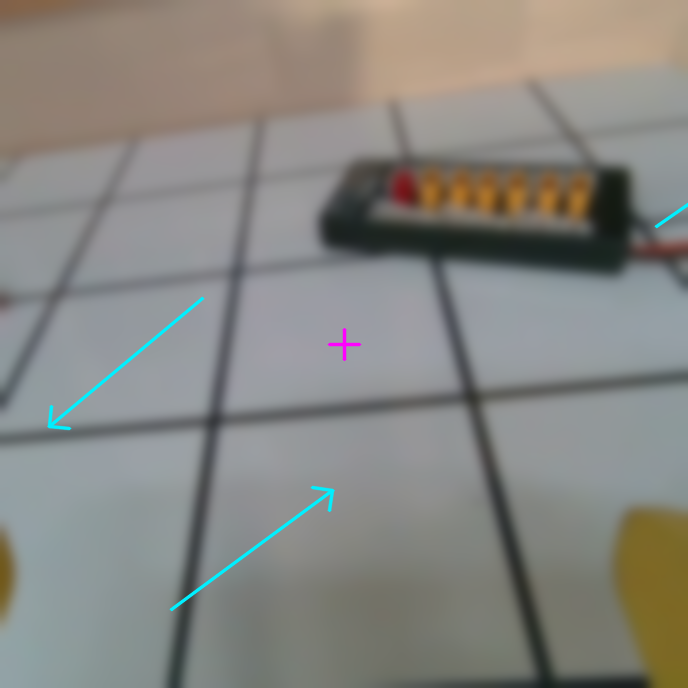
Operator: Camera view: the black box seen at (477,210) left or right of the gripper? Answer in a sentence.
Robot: In this image, the black box seen at (477,210) sits on the gripper's right.
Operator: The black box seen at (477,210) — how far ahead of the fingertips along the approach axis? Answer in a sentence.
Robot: To be level with the black box seen at (477,210), the gripper must still advance 22.0 centimeters.
